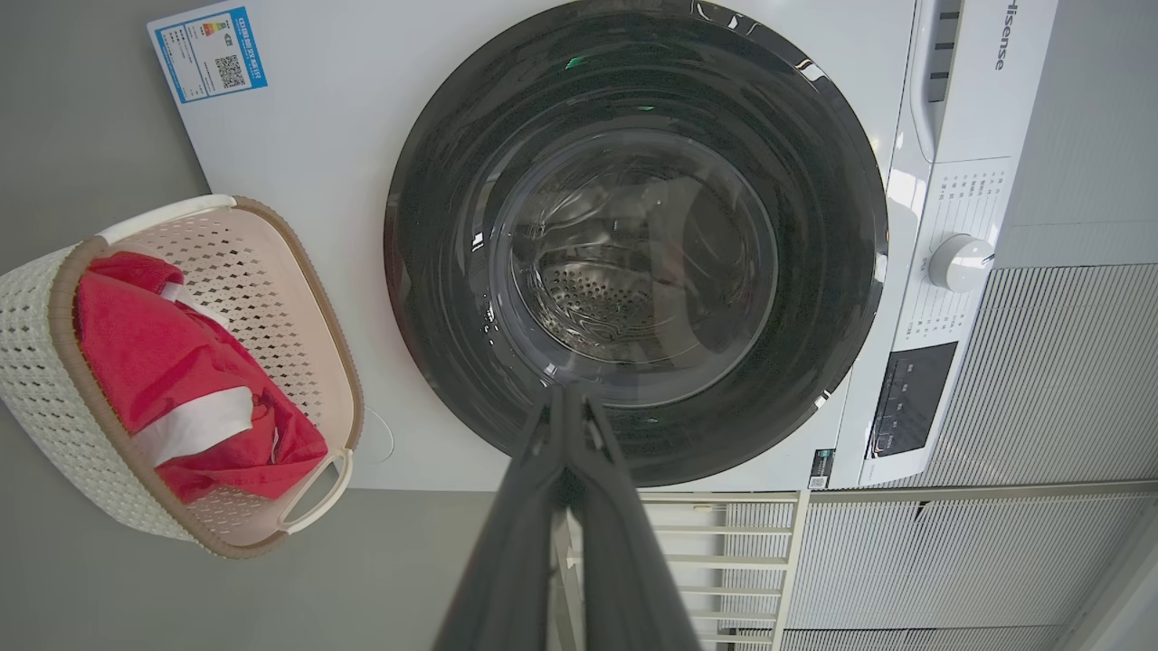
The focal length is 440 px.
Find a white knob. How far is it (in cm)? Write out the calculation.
Location: (961, 262)
Edges: (950, 290), (970, 236)
Apparent span = √((970 - 950)² + (290 - 236)²) = 58 px
Physical span ≈ 5.0 cm
Depth = focal length × physical span / apparent span = 440 × 5.0 / 58 = 37.9 cm
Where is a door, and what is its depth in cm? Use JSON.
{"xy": [451, 225], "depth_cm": 40.7}
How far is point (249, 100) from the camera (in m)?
0.381
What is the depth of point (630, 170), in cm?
40.4
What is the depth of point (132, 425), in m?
0.245
